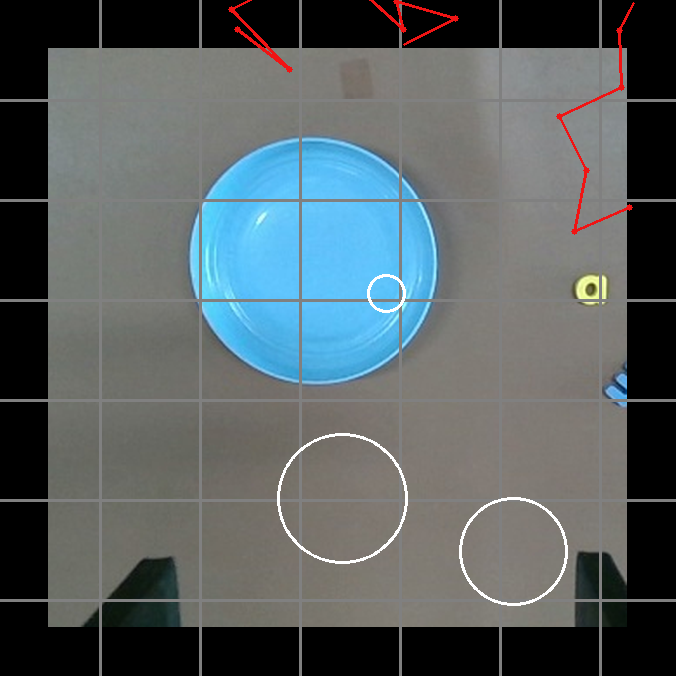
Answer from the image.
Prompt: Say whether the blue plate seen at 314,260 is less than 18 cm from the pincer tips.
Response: no

